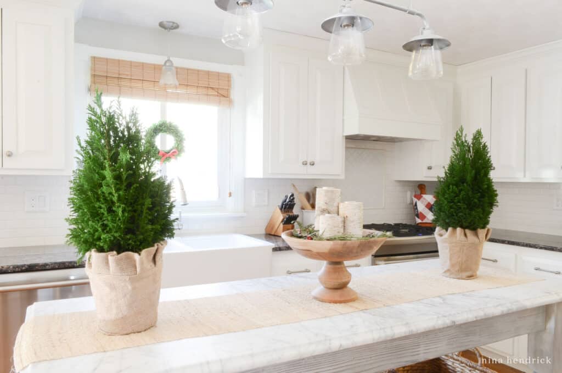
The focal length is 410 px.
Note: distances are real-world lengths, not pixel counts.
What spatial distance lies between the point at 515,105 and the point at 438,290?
105 inches

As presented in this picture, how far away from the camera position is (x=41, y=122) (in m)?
2.34

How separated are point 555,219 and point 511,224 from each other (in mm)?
379

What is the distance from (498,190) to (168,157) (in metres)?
2.98

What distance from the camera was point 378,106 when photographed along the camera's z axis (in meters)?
3.36

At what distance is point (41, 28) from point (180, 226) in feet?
4.95

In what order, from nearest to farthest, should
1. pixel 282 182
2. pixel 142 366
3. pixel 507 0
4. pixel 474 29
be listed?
pixel 142 366, pixel 507 0, pixel 474 29, pixel 282 182

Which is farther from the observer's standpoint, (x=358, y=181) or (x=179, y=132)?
(x=358, y=181)

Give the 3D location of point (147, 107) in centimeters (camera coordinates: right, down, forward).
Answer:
(-98, -58, 303)

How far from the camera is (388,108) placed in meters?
3.42

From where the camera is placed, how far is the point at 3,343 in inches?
78.8

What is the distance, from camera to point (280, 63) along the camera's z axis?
3.09 meters

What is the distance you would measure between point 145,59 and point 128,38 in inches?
6.9

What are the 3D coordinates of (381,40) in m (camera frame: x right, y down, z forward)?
(0.79, -1.14, 3.23)

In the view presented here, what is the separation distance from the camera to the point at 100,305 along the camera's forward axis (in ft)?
3.01

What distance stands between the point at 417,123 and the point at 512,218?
1280 mm

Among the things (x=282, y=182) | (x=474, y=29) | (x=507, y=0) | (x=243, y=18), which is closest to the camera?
(x=243, y=18)

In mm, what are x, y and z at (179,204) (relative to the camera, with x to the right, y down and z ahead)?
(-754, 131, 3062)

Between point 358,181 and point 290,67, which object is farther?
point 358,181

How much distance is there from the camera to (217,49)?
323cm

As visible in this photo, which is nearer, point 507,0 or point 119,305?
point 119,305

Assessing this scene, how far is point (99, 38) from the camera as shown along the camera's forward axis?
112 inches

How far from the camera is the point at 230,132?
331 centimetres
